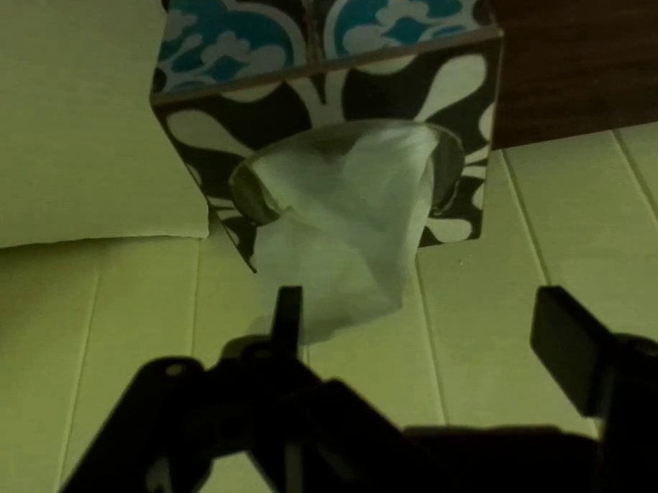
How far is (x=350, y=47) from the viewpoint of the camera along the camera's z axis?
0.164 metres

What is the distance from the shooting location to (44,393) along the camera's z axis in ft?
1.250

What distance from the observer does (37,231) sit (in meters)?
0.421

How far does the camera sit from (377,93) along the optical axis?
168 mm

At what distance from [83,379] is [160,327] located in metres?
0.064

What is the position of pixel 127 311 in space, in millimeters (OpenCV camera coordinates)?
(-155, 50, 406)

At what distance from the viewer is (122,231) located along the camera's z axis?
425 millimetres

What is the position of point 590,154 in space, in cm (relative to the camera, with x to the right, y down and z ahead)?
(18.8, -6.6, 38.1)

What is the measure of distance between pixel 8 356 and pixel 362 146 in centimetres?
35.9

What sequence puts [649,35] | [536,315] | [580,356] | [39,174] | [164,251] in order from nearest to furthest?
1. [580,356]
2. [536,315]
3. [649,35]
4. [39,174]
5. [164,251]

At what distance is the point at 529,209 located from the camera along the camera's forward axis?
0.370 metres

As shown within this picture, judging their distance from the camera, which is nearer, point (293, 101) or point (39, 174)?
point (293, 101)

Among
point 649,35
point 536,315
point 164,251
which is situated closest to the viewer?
point 536,315

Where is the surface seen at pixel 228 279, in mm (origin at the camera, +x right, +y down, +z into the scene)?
(-78, 26, 406)

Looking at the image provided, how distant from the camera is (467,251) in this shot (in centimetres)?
36.4

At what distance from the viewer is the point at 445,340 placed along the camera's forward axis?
0.335 metres

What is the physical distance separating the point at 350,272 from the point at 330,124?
51 mm

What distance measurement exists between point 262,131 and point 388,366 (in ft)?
0.667

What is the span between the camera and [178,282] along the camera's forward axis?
412 millimetres

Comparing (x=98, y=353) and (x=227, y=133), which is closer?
(x=227, y=133)

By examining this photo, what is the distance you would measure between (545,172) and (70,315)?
0.376 meters

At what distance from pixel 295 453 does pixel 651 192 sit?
13.76 inches

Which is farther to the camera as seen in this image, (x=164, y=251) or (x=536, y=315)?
(x=164, y=251)
